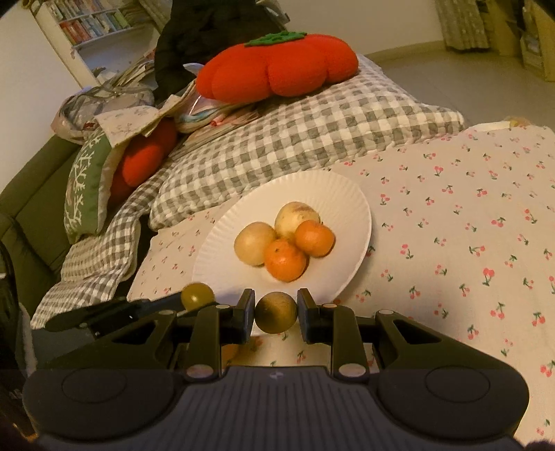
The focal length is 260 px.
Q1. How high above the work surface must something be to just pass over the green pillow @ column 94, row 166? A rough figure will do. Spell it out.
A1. nine inches

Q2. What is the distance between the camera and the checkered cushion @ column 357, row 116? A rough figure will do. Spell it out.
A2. thirteen inches

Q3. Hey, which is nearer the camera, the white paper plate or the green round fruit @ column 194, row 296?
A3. the green round fruit

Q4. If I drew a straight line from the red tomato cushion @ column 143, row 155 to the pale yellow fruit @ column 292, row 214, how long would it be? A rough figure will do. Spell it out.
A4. twenty inches

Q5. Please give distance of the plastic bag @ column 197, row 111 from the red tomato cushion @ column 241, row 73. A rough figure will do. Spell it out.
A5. nine inches

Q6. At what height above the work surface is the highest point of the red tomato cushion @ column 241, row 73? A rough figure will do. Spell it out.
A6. eight inches

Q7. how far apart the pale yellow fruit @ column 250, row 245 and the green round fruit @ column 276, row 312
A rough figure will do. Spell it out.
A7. six inches

